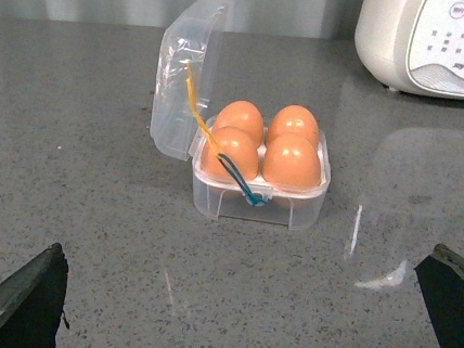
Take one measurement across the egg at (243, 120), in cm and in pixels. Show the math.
Real size: about 3.5 cm
Edge pixels: (222, 111), (263, 128)
Size in the image = sqrt((263 - 222)^2 + (128 - 111)^2) = 44 px
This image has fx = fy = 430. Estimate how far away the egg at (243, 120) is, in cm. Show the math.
Distance = focal length * real size / size in the image = 430 * 3.5 / 44 = 34.2 cm
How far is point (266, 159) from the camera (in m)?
0.30
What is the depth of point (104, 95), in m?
0.49
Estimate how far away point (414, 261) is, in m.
0.29
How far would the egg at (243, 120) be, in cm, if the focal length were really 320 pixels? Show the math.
Distance = focal length * real size / size in the image = 320 * 3.5 / 44 = 25.5 cm
